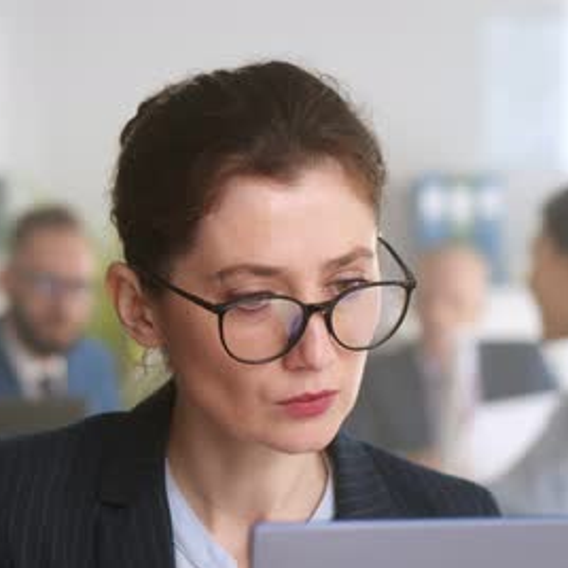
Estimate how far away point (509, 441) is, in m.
3.846
